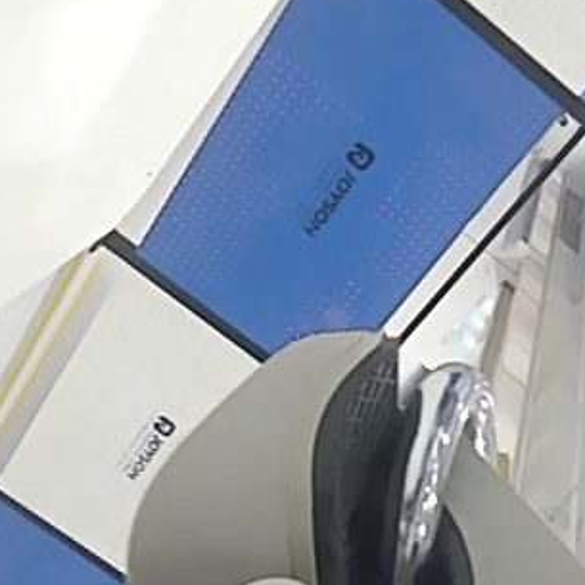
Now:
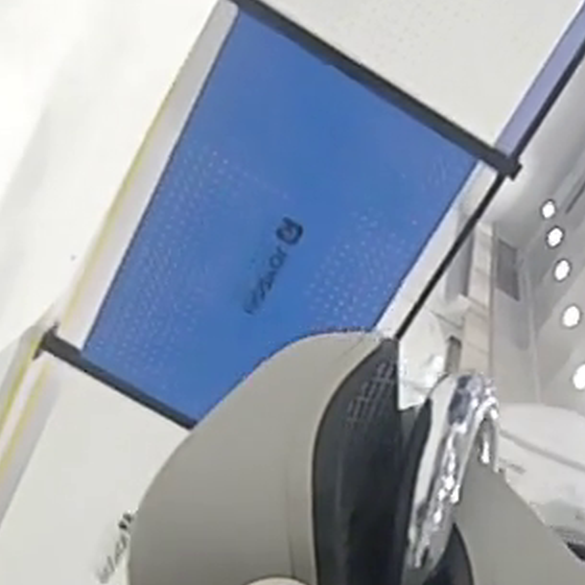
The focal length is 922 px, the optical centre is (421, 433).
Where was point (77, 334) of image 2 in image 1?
[136, 232]
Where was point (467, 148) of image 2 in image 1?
[552, 95]
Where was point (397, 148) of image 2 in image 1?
[482, 85]
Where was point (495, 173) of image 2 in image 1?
[577, 125]
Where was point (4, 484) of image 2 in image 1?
[47, 370]
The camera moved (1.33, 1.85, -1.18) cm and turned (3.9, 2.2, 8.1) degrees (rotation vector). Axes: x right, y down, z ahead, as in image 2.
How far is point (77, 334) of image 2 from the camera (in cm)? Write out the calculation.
Same point in image 1: (136, 232)
Lens distortion: small
Corrected for the turn = (136, 232) rotated by (-3.9, -2.2, -8.1) degrees = (79, 339)
Disparity in y = 339 - 334 = 5 px, too small to triangulate
Depth by eye ≈ 359.0 cm
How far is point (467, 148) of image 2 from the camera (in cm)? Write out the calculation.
Same point in image 1: (552, 95)
Lens distortion: small
Corrected for the turn = (552, 95) rotated by (-3.9, -2.2, -8.1) degrees = (470, 153)
Disparity in y = 153 - 148 = 5 px, too small to triangulate
Depth by eye ≈ 301.6 cm
